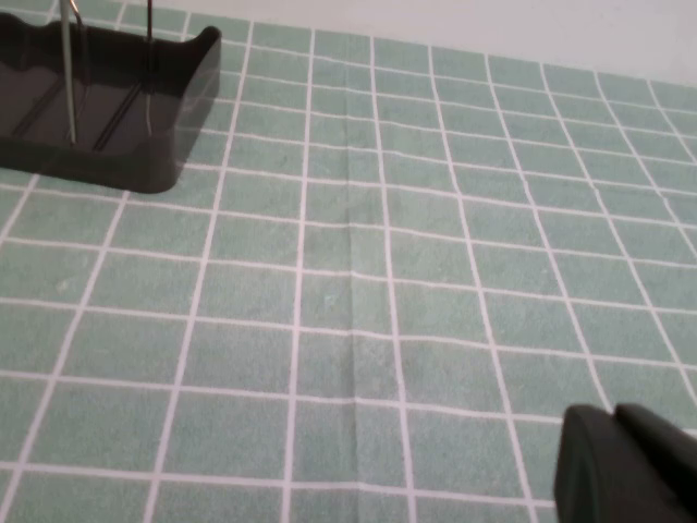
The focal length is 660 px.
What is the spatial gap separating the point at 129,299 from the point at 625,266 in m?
0.288

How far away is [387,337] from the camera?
1.080ft

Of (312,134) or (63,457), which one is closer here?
(63,457)

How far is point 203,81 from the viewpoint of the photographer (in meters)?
0.421

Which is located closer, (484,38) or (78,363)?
(78,363)

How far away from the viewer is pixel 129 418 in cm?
27.2

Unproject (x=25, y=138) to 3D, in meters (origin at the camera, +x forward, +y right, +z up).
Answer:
(0.356, -0.171, 0.073)

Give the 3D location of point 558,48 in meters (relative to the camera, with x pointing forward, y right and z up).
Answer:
(0.582, 0.185, 0.199)

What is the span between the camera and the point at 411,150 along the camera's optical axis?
1.490 ft

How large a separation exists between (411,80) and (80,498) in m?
0.395

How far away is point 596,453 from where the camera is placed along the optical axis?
0.096m

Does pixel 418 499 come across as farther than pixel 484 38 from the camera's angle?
No

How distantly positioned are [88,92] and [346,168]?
0.175m

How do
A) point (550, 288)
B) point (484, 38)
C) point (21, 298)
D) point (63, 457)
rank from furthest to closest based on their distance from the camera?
point (484, 38), point (550, 288), point (21, 298), point (63, 457)

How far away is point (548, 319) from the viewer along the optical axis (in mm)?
359

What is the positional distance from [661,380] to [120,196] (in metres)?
0.304

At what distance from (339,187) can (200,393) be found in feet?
0.569

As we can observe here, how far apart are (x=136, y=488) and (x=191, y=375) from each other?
0.055 m

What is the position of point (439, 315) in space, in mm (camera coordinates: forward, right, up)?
(346, 49, -21)

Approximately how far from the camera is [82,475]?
0.828ft

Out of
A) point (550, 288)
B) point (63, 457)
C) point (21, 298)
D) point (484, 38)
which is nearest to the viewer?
point (63, 457)

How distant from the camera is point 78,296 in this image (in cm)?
31.2

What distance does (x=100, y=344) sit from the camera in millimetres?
295
